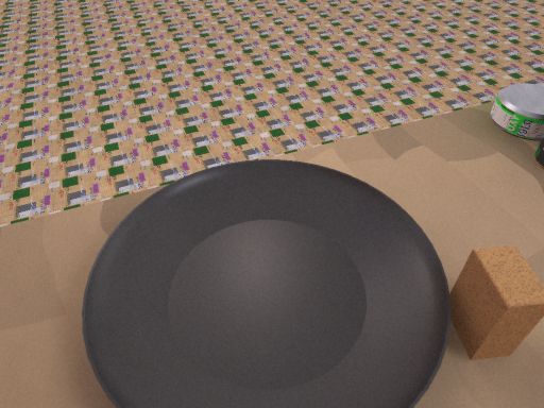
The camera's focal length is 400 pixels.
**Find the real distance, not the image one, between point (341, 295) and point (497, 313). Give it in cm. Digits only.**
11

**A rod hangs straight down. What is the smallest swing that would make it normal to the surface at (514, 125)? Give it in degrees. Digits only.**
90

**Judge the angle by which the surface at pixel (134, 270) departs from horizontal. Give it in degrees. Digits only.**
28

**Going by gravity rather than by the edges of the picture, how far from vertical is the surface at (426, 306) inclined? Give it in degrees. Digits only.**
57

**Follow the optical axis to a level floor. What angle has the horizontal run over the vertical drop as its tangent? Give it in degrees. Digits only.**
46

